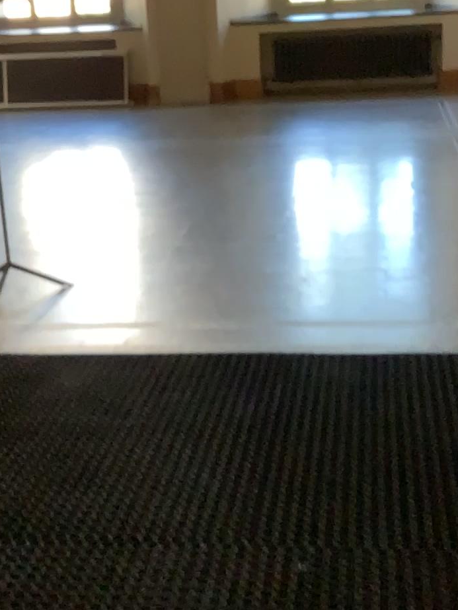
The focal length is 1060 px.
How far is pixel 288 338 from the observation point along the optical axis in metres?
4.41

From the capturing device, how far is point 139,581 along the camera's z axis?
273 cm

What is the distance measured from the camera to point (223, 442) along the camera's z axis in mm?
3501

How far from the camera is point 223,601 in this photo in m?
2.63

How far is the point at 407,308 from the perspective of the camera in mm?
4680

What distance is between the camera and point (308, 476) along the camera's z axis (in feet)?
10.6

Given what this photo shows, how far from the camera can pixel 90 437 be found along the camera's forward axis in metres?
3.59

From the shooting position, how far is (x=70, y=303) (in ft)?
16.3
